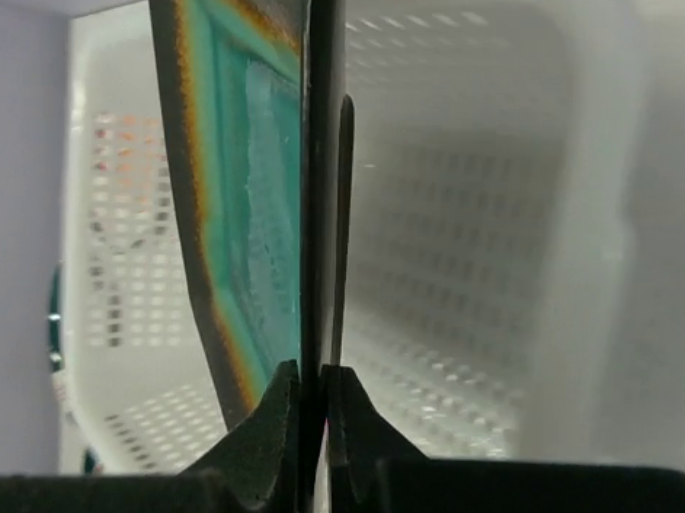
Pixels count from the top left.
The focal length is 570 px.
does the spot at x=460, y=330 exceed 40 centimetres in distance from the camera
1. No 2. Yes
-> 1
does the spot at x=506, y=223 exceed 60 centimetres in distance from the camera
1. No 2. Yes
-> 1
does the spot at x=39, y=236 exceed 100 centimetres in distance from the camera
1. Yes 2. No
-> 2
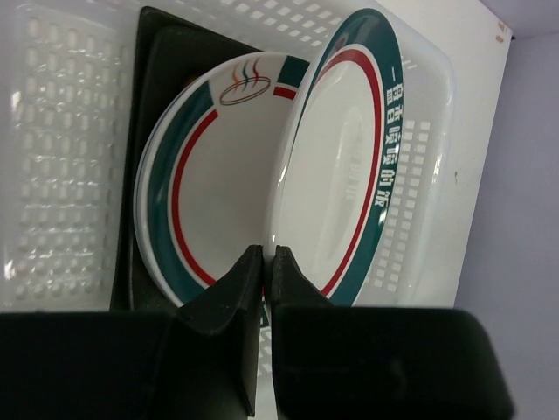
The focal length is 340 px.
does the spot at x=230, y=154 exceed 43 centimetres in distance from the camera
1. No 2. Yes
-> 1
does the spot at x=69, y=194 exceed 38 centimetres in distance from the camera
1. No 2. Yes
-> 1
does the spot at x=485, y=122 exceed 36 centimetres in distance from the camera
1. No 2. Yes
-> 2
